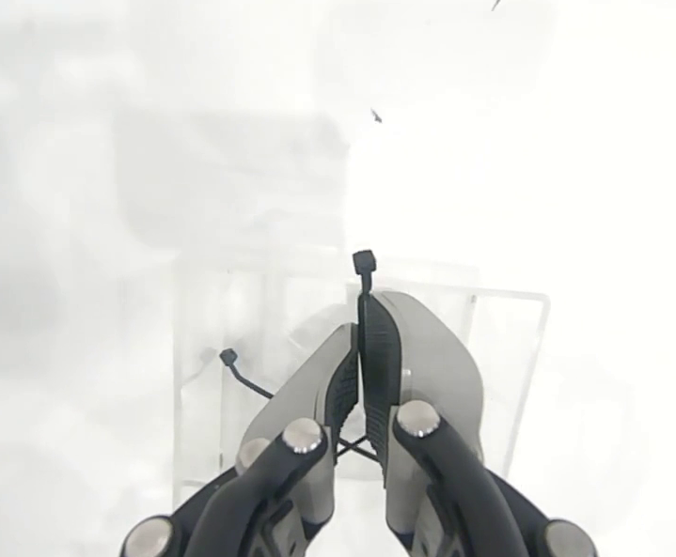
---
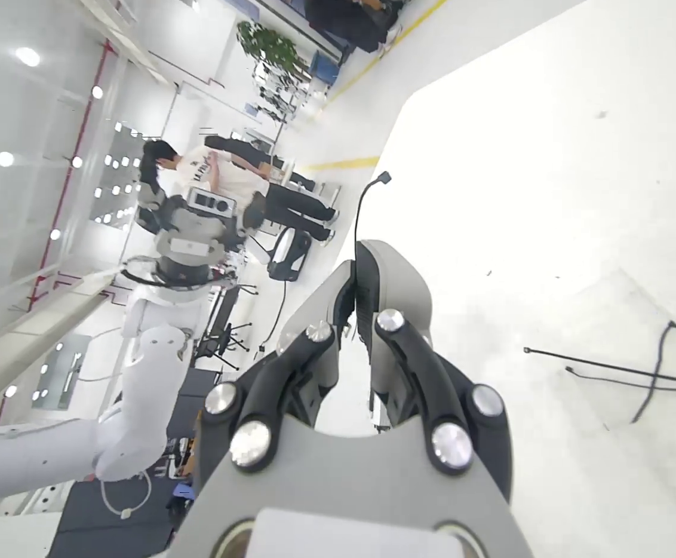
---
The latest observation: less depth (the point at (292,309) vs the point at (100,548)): the point at (292,309)
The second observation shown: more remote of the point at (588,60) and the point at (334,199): the point at (334,199)
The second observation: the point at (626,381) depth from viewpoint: 20.3cm
